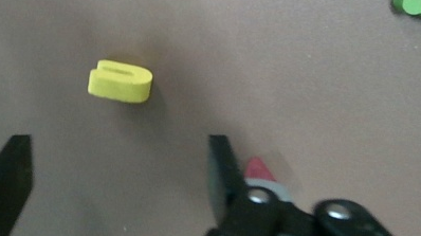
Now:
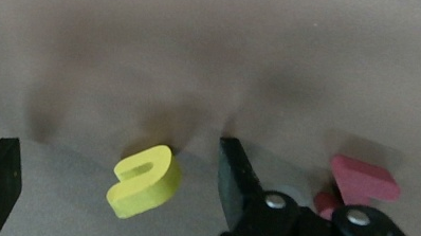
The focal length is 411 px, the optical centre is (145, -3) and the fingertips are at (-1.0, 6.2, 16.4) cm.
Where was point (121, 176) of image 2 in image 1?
[102, 68]
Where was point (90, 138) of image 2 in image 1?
[97, 28]
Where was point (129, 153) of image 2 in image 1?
[115, 59]
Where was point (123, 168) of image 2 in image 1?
[106, 65]
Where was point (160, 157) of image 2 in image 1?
[142, 74]
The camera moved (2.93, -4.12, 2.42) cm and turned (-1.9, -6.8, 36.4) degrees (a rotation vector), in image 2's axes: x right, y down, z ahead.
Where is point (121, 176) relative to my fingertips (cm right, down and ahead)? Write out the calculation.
In image 1: (102, 68)
Lens distortion: small
Corrected for the turn = (102, 68) rotated by (1.9, 6.8, -36.4) degrees = (194, 52)
Shift in y = 52 − 176 = -124 px
Pixels from centre = 52 − (-3) = 55 px
Depth = (focal length × move down − pixels from centre × move ahead) ÷ shift = (411 × (-4.12) − 55 × 2.42) ÷ (-124) = (-1693.32 − 133.1) ÷ (-124) = -1826.42 ÷ (-124) = 14.7 cm
Right of the camera = (x − centre x) × depth ÷ focal length = (121 − 145) × 14.7 ÷ 411 = -0.9 cm
Down from the camera = (y − centre y) × depth ÷ focal length = (176 − (-3)) × 14.7 ÷ 411 = 6.4 cm
From the fingertips = (right, down, depth) − fingertips = (-0.9, 6.4, 14.7) − (-1.0, 6.2, 16.4) = (0.1, 0.2, -1.7) cm
Would the fingertips close on that exact spot? yes
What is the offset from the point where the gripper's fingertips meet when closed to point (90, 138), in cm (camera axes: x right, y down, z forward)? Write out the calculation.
In image 1: (97, 28)
Lens distortion: small
Corrected for the turn = (97, 28) rotated by (1.9, 6.8, -36.4) degrees = (166, 22)
Shift in y = 22 − 138 = -116 px
Pixels from centre = 22 − (-3) = 25 px
Depth = (focal length × move down − pixels from centre × move ahead) ÷ shift = (411 × (-4.12) − 25 × 2.42) ÷ (-116) = (-1693.32 − 60.5) ÷ (-116) = -1753.82 ÷ (-116) = 15.1 cm
Right of the camera = (x − centre x) × depth ÷ focal length = (90 − 145) × 15.1 ÷ 411 = -2.0 cm
Down from the camera = (y − centre y) × depth ÷ focal length = (138 − (-3)) × 15.1 ÷ 411 = 5.2 cm
From the fingertips = (right, down, depth) − fingertips = (-2.0, 5.2, 15.1) − (-1.0, 6.2, 16.4) = (-1.0, -1.0, -1.3) cm
Would the fingertips close on that exact spot? maybe
